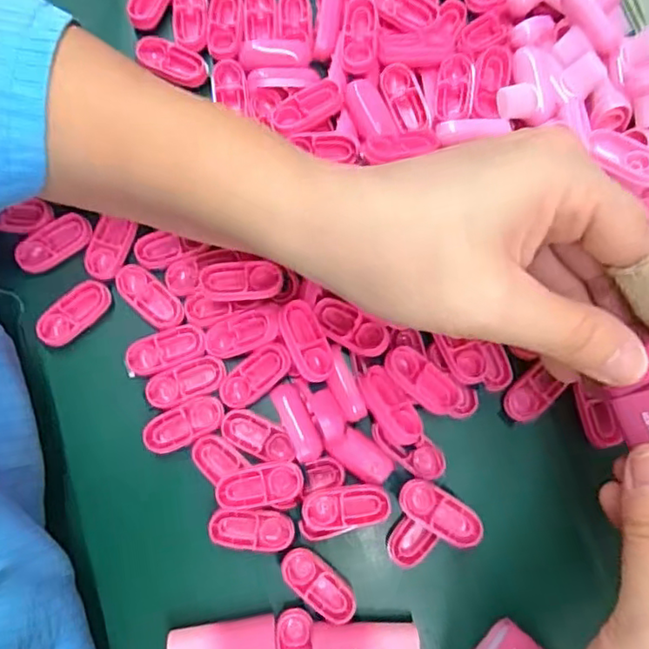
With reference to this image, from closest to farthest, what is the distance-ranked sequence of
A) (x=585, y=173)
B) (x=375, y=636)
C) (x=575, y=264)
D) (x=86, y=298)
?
1. (x=585, y=173)
2. (x=575, y=264)
3. (x=375, y=636)
4. (x=86, y=298)

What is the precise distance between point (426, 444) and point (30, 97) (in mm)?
195

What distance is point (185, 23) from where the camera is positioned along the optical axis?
29.0 centimetres

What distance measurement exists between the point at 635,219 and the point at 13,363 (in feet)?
0.70

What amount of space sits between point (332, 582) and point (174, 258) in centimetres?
15.1

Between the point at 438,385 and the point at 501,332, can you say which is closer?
the point at 501,332

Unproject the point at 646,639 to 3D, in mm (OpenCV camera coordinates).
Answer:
(83, 82, 156)

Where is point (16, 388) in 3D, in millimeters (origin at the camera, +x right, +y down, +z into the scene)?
(-115, 24, 225)

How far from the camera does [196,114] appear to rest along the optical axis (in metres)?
0.20

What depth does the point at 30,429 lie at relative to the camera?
22.8 centimetres

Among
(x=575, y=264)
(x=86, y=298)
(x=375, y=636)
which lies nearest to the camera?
(x=575, y=264)

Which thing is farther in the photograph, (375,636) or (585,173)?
(375,636)

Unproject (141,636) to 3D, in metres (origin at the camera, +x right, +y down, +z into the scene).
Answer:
(-0.073, 0.125, 0.241)

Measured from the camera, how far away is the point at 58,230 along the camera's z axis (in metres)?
0.27

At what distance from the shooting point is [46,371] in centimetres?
26.2

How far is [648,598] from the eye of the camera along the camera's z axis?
16.1 centimetres

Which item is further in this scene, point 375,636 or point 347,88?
point 347,88

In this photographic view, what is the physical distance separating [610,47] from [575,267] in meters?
0.13

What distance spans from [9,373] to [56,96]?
0.10 metres

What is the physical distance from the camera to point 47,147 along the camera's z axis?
0.21 metres

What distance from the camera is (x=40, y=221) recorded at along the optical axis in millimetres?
267

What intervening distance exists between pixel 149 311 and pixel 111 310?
1.9 cm

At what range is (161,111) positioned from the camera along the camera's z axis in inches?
7.89
